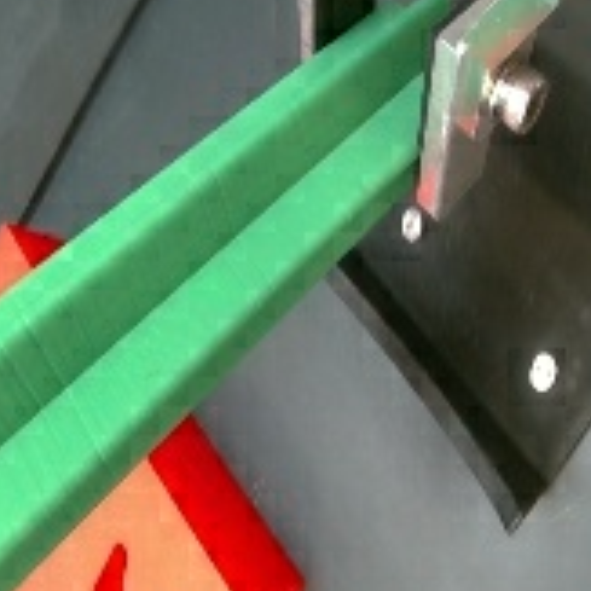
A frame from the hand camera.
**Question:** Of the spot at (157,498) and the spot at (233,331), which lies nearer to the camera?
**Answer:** The spot at (233,331).

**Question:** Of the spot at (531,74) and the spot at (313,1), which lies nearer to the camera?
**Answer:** The spot at (531,74).

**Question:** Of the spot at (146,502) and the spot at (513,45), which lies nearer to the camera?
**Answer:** The spot at (513,45).

